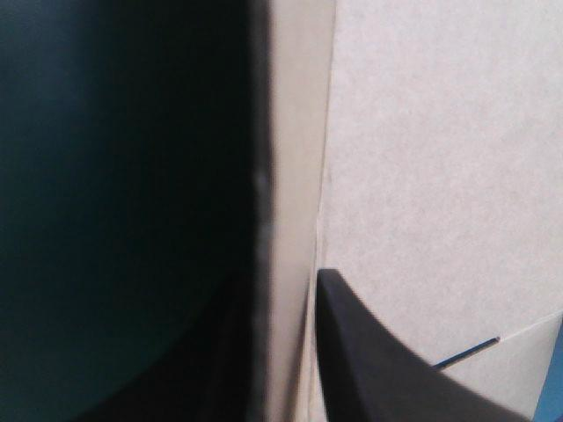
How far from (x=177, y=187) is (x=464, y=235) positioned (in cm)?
14.8

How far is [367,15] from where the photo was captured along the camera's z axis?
0.481 feet

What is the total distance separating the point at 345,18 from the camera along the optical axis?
141 millimetres

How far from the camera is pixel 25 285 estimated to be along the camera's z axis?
110 mm

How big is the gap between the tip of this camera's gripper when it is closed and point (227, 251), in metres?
0.02

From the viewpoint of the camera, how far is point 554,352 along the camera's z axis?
287mm

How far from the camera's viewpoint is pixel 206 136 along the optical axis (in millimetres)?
117

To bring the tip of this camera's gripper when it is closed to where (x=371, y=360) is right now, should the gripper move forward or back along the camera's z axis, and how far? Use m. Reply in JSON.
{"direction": "back", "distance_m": 0.046}

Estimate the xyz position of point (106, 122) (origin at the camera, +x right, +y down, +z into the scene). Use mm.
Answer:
(-42, -16, 107)

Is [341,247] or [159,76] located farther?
[341,247]

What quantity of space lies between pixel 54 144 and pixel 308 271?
0.265 feet

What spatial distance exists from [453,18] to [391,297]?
117mm

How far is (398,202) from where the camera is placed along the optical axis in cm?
18.0

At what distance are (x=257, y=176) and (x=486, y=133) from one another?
0.12m

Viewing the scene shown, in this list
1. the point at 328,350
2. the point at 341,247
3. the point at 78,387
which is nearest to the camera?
the point at 328,350

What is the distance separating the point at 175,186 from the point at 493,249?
0.576ft

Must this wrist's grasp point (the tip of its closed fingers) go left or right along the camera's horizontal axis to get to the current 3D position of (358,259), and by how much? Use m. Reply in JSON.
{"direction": "right", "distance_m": 0.031}

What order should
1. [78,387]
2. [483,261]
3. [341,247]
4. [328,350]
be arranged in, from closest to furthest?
1. [328,350]
2. [78,387]
3. [341,247]
4. [483,261]

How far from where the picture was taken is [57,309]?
11.6 cm

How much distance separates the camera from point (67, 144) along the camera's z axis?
10.5cm

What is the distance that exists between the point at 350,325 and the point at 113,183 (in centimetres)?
6.8

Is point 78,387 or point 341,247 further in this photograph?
point 341,247

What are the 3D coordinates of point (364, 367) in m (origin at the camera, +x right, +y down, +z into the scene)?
(0.014, 0.029, 0.072)

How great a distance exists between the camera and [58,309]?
0.12 metres

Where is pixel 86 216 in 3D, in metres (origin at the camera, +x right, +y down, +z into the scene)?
(-0.049, 0.007, 0.111)

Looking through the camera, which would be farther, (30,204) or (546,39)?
(546,39)

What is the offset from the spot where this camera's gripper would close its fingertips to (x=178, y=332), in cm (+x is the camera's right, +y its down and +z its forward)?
(-3.1, 1.2, 1.1)
